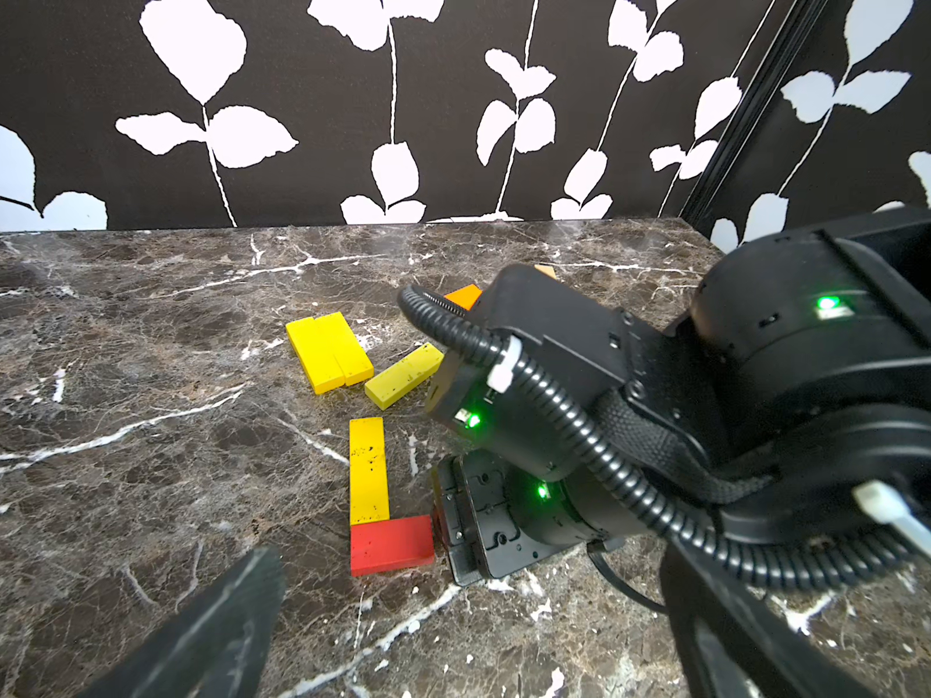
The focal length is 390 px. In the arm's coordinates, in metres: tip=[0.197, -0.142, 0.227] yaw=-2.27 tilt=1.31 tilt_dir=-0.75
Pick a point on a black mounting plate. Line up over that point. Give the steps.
Black mounting plate: at (473, 525)
Where the gripper would land: below the image
Offset right in the image ≈ 0.025 m
Offset up in the image ≈ 0.060 m
Image right, in the arm's axes = (cos(yaw), sin(yaw)) = (cos(-2.27), sin(-2.27)) = (-0.644, -0.765)
Image up, in the arm's axes = (-sin(yaw), cos(yaw)) = (0.765, -0.644)
Move = offset right · image right + offset up · image up = 0.025 · (-0.644, -0.765) + 0.060 · (0.765, -0.644) = (0.030, -0.058) m
New position = tip + move = (0.197, -0.142) + (0.030, -0.058) = (0.227, -0.200) m
Length of the move = √(0.030² + (-0.058)²) = 0.065 m
Lined up to begin with (within 0.02 m)? 0.065 ≥ 0.02, so no
